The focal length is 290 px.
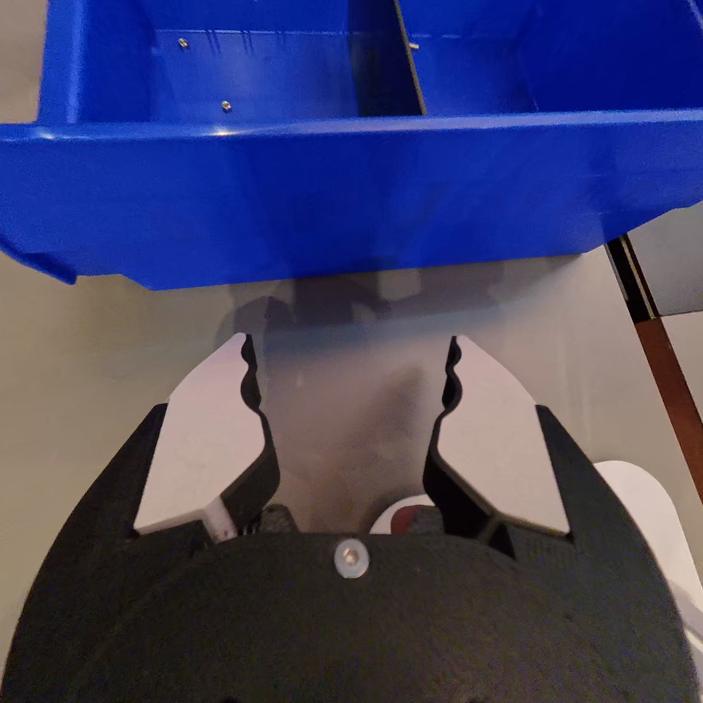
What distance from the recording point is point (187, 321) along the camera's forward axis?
158 millimetres

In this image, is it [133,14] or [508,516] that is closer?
[508,516]

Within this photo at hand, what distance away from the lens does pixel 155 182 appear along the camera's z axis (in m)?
0.079

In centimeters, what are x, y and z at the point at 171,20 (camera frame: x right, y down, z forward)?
(-11.8, -21.6, 19.3)

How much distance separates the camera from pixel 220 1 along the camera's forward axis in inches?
7.41

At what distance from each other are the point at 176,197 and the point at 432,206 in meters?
0.085

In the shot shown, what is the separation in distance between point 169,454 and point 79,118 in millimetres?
151

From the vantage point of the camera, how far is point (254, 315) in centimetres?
16.3

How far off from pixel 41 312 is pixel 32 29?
7.71 inches

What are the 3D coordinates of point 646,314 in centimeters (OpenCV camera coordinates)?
(19.1, -2.4, 19.1)

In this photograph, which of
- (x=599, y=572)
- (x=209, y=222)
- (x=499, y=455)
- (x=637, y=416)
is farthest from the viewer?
(x=637, y=416)

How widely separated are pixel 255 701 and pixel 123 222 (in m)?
0.121

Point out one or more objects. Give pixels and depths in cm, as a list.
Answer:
- black divider [409, 64]: 11.1 cm
- blue bin [342, 197]: 9.7 cm
- grey table [95, 361]: 14.9 cm

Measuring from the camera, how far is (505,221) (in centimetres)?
13.0

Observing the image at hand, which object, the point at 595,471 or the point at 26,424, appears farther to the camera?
the point at 26,424

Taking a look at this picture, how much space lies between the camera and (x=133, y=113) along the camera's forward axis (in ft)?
0.536

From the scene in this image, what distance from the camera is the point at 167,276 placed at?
0.469ft

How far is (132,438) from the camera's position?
76mm
